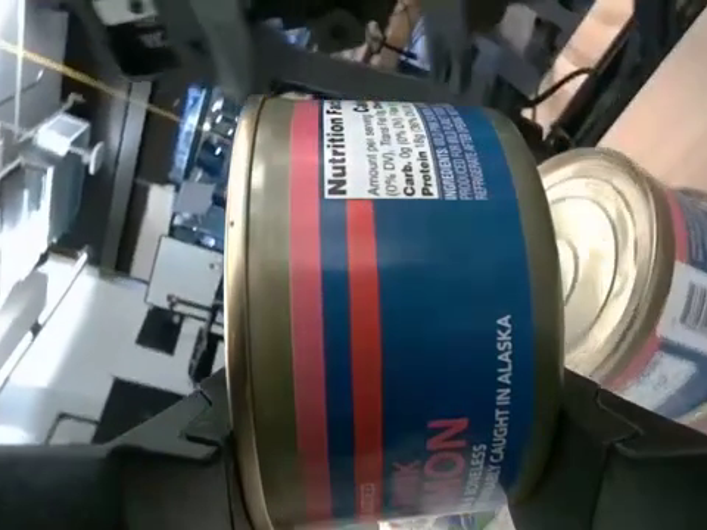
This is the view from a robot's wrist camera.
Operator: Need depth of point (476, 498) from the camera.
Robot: approximately 77 millimeters
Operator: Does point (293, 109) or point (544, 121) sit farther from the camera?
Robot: point (544, 121)
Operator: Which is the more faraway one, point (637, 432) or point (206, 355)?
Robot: point (206, 355)
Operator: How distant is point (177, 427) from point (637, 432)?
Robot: approximately 59 millimeters
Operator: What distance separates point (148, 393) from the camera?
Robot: approximately 3514 millimeters
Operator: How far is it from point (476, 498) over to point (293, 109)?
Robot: approximately 70 millimeters
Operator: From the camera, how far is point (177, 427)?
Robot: approximately 61 millimeters
